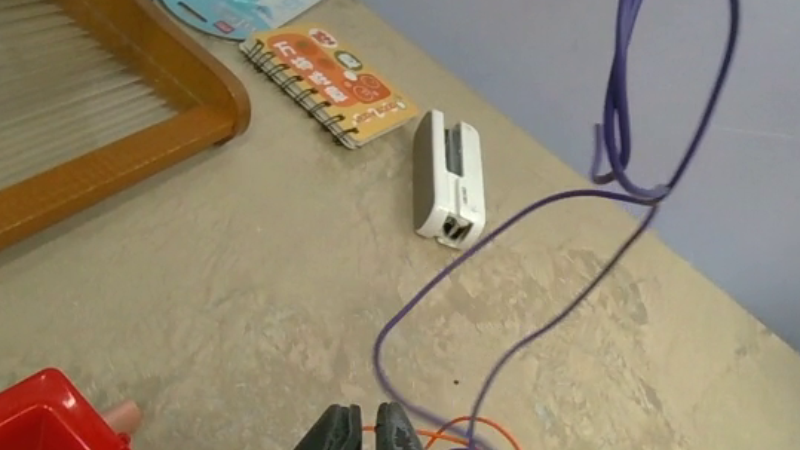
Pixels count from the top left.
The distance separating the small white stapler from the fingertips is 30.7 centimetres.
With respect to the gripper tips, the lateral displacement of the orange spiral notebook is 5.0 centimetres to the left.
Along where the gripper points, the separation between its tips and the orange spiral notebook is 32.7 centimetres.
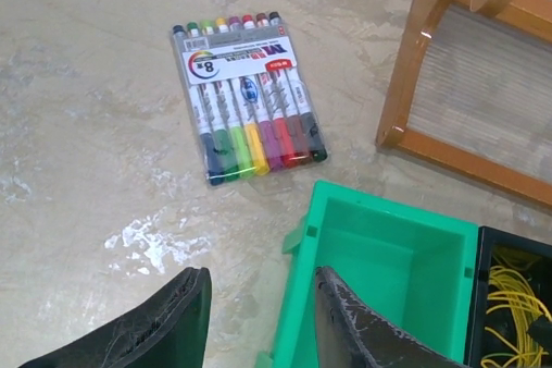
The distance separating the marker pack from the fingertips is 24.7 centimetres.
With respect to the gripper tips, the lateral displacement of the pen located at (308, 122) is 2.7 centimetres to the right.
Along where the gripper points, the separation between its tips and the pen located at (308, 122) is 22.7 centimetres.
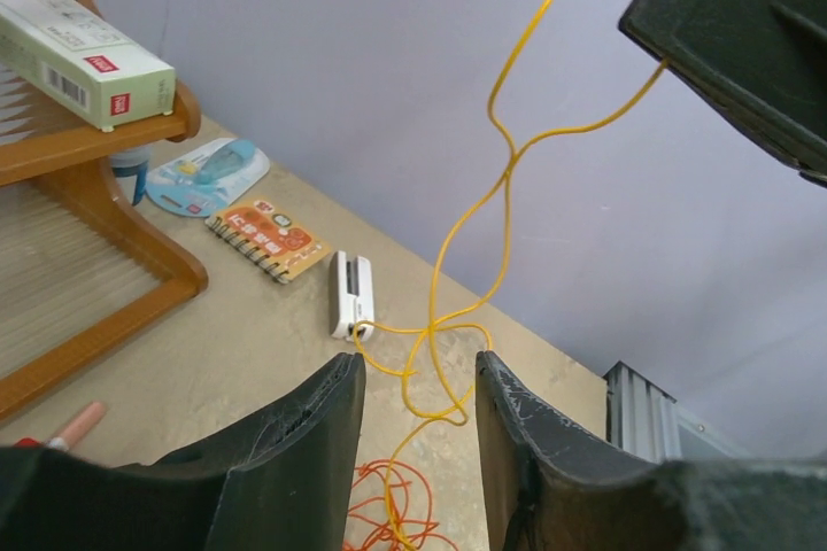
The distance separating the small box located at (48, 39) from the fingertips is 29.2 centimetres.
